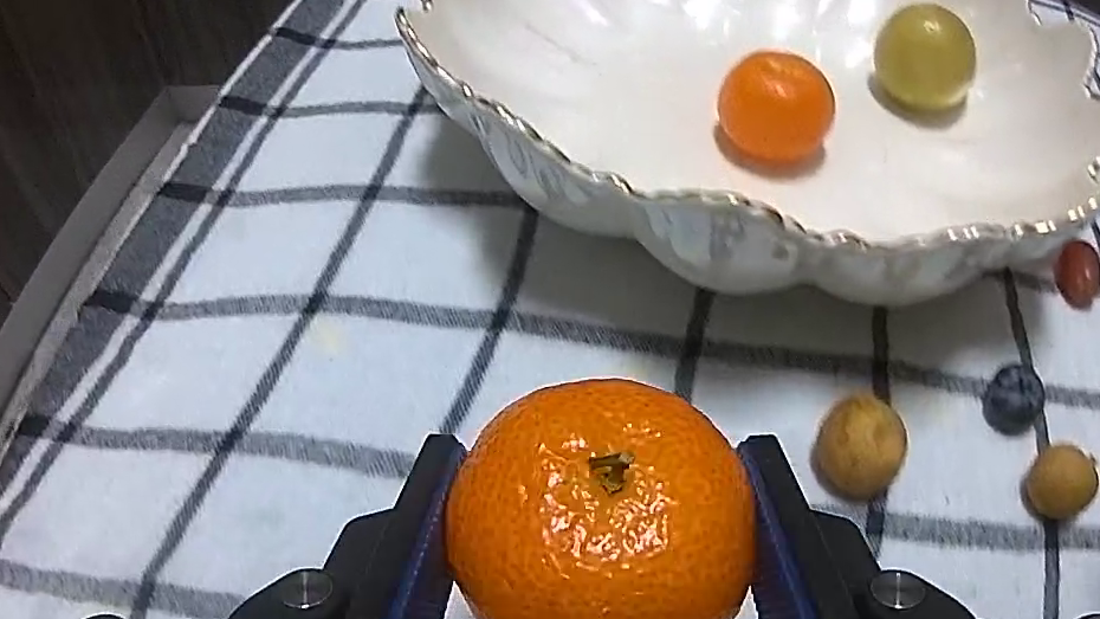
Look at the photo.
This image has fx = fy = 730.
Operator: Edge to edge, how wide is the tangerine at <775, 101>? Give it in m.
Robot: 0.042 m
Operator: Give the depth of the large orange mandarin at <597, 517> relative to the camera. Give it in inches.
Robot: 3.4 in
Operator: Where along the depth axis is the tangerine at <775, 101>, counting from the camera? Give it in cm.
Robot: 24.9 cm
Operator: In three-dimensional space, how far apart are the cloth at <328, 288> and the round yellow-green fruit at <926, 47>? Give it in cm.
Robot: 25.3 cm
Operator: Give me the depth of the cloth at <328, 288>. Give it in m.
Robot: 0.227 m
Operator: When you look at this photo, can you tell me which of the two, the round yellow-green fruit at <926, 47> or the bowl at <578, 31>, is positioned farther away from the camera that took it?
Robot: the bowl
